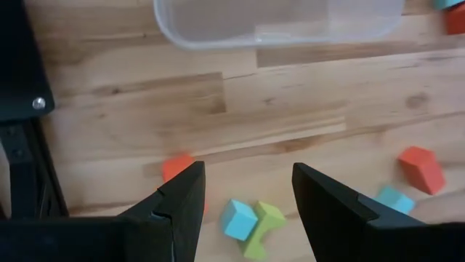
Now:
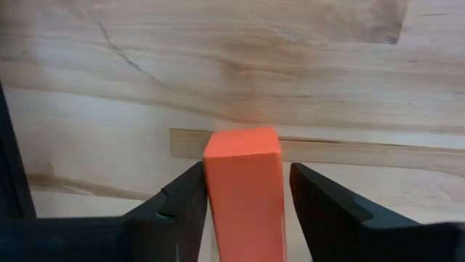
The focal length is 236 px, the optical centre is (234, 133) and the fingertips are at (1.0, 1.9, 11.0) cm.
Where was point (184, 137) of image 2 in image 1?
[149, 167]
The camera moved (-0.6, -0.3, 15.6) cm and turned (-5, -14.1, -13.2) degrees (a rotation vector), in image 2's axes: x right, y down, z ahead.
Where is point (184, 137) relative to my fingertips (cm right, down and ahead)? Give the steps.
Match in image 1: (149, 167)
Lens distortion: small
Without the rotation = (149, 167) rotated by (5, 14.1, 13.2) degrees = (207, 132)
Shift in x = 207 - 184 = 23 px
Pixels from centre = 207 - 234 = -27 px
Depth = (focal length * move right - pixels from centre * move ahead) / shift = (236 * (-0.6) - (-27) * 15.6) / 23 = (-141.6 - (-421.2)) / 23 = 279.6 / 23 = 12.2 cm
Right of the camera = (x - centre x) * depth / focal length = (184 - 234) * 12.2 / 236 = -2.6 cm
Down from the camera = (y - centre y) * depth / focal length = (137 - 133) * 12.2 / 236 = 0.2 cm
From the fingertips = (right, down, depth) - fingertips = (-2.6, 0.2, 12.2) - (1.0, 1.9, 11.0) = (-3.6, -1.7, 1.2) cm
Between the fingers? no
